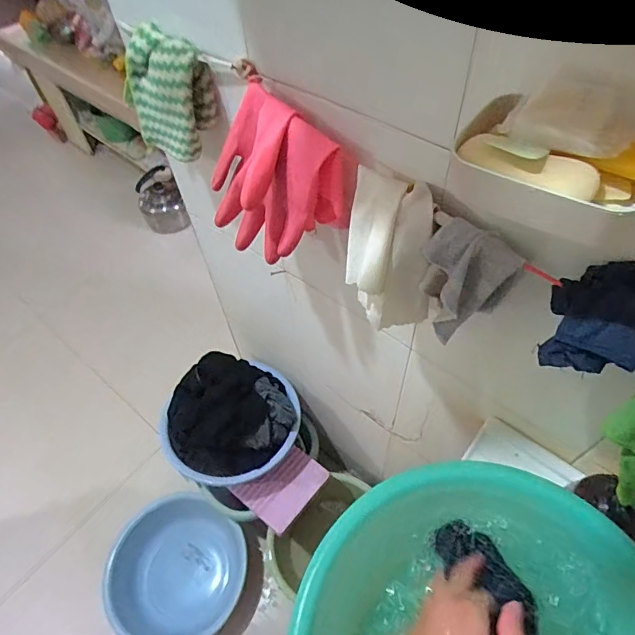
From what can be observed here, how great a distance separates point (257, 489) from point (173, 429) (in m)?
0.24

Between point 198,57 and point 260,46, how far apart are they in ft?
0.28

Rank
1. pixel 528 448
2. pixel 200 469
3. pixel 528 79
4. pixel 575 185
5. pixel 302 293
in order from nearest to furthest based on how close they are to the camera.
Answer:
pixel 575 185, pixel 528 79, pixel 528 448, pixel 302 293, pixel 200 469

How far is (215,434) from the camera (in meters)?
0.94

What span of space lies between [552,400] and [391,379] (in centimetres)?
27.0

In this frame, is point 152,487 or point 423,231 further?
point 152,487

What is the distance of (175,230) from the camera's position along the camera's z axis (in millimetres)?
1829

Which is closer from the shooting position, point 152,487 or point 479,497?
point 479,497

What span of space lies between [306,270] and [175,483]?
1012 mm

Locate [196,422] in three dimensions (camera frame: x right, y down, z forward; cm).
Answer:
(-25.4, 22.2, 96.1)

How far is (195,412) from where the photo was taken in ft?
3.19

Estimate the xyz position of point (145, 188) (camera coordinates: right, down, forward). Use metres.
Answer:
(-0.677, -0.507, 1.798)

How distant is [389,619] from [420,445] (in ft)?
1.29

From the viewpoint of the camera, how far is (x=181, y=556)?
1.21 meters

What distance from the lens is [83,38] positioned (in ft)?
5.83

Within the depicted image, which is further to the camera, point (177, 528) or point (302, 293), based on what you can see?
point (177, 528)

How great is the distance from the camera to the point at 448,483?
1.620ft

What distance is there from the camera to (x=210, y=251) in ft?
3.04

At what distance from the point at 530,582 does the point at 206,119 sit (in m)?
0.66

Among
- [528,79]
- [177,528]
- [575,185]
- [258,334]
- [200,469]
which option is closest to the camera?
[575,185]

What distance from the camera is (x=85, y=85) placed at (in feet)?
5.26

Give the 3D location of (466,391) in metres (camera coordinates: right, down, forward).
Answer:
(0.206, 0.102, 0.628)

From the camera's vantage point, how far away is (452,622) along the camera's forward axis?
0.37 m
